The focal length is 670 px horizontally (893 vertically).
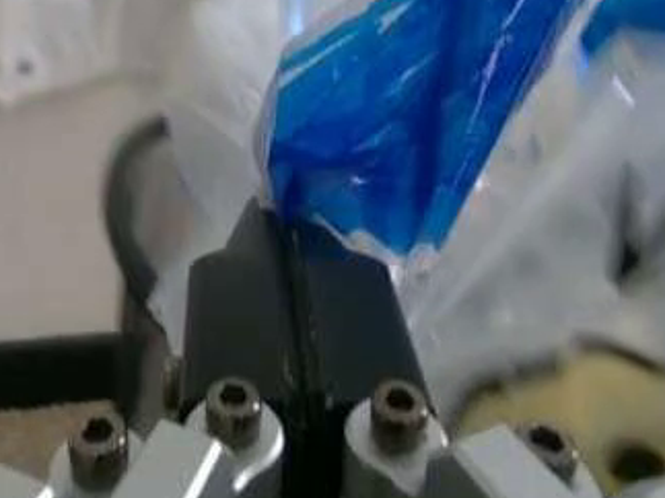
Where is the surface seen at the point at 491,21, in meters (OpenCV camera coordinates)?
(0.025, -0.028, 0.115)

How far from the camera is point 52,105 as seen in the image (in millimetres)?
462

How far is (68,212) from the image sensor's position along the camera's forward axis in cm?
50.0

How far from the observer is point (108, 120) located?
1.610 ft

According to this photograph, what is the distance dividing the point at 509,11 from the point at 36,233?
1.500 feet

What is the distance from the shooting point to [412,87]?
0.12 meters

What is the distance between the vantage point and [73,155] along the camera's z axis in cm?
48.6

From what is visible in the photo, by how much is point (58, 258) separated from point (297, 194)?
437mm

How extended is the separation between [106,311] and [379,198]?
0.47m

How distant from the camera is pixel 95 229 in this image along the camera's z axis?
20.41 inches

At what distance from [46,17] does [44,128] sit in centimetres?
8.3

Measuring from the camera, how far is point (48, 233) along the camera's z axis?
0.50m

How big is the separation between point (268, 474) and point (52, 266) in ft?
1.55

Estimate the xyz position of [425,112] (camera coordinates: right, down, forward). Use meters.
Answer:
(0.016, -0.018, 0.121)

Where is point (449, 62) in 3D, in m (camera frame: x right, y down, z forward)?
(0.019, -0.024, 0.117)

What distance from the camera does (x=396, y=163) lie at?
12.4 centimetres

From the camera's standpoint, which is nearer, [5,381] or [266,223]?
[266,223]

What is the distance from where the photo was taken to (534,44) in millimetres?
118
